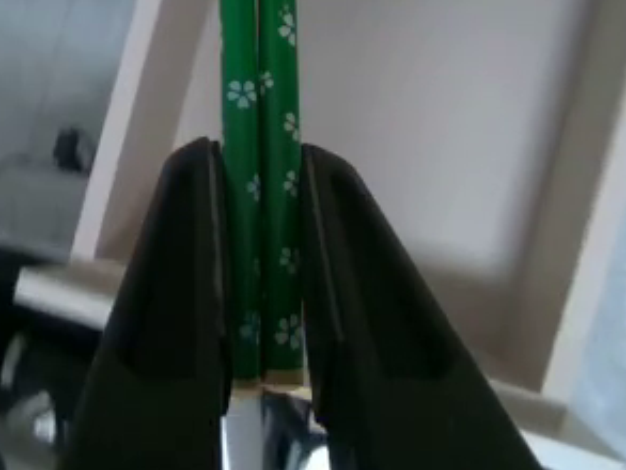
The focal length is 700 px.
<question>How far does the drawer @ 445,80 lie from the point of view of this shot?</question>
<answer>The camera is 0.640 meters from the drawer @ 445,80.</answer>
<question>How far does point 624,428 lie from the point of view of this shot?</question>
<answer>The camera is 1.031 meters from point 624,428.</answer>
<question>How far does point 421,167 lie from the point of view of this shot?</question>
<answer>The camera is 0.648 meters from point 421,167.</answer>
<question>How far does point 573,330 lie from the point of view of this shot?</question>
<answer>The camera is 0.503 meters from point 573,330.</answer>
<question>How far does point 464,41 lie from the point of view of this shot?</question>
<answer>The camera is 0.637 meters from point 464,41.</answer>
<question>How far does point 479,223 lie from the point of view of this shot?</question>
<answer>The camera is 0.648 meters from point 479,223.</answer>
